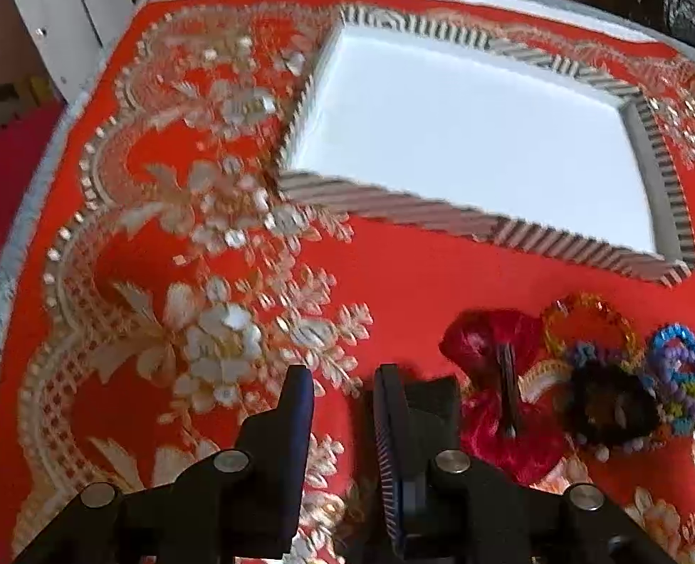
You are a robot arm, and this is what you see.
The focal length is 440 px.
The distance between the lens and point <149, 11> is 16.5 in.
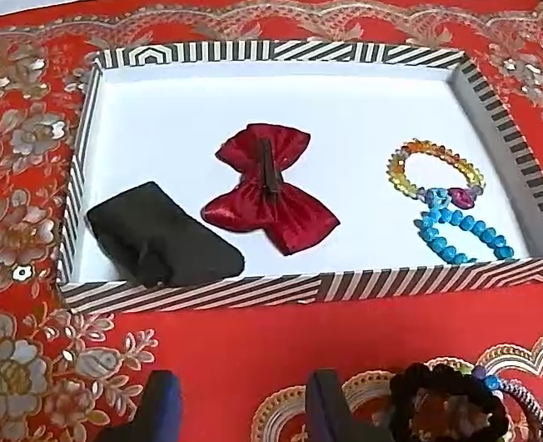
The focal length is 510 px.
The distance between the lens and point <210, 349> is 11.2 in.
